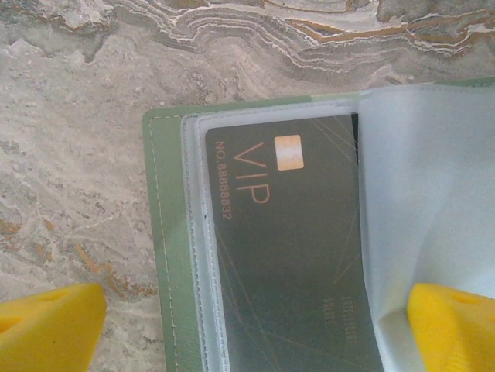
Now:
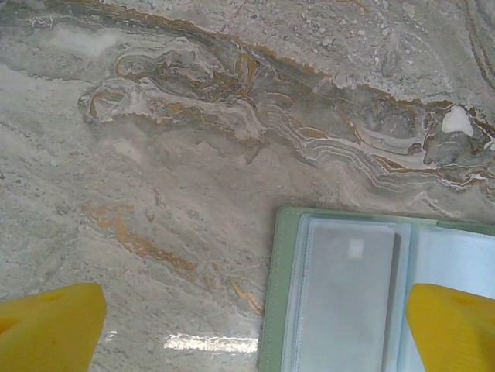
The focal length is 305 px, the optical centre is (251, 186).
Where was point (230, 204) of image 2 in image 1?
[66, 126]
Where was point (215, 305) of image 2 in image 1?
[52, 289]
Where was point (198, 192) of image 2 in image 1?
[16, 113]
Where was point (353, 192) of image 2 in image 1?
[262, 81]
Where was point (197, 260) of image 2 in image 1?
[20, 218]
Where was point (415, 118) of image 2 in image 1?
out of view
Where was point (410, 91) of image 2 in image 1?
out of view
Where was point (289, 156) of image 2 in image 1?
[151, 41]
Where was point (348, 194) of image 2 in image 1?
[253, 85]
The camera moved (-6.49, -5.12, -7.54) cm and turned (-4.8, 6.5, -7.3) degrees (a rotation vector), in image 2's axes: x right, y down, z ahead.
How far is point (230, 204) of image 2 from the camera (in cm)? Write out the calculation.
Match in image 1: (66, 126)
Lens distortion: small
Corrected for the turn = (66, 126) rotated by (4.8, -6.5, 7.3) degrees = (22, 65)
Parallax in x = 22 - 230 = -208 px
Pixels from centre = 22 - 251 = -229 px
Depth = (focal length * move right - pixels from centre * move ahead) / parallax = (305 * (-6.49) - (-229) * (-7.54)) / (-208) = (-1979.45 - 1726.66) / (-208) = -3706.11 / (-208) = 17.8 cm
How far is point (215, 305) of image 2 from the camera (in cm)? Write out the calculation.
Match in image 1: (52, 289)
Lens distortion: small
Corrected for the turn = (52, 289) rotated by (4.8, -6.5, 7.3) degrees = (-7, 239)
Parallax in x = -7 - 215 = -222 px
Pixels from centre = -7 - 251 = -258 px
Depth = (focal length * move right - pixels from centre * move ahead) / parallax = (305 * (-6.49) - (-258) * (-7.54)) / (-222) = (-1979.45 - 1945.32) / (-222) = -3924.77 / (-222) = 17.7 cm
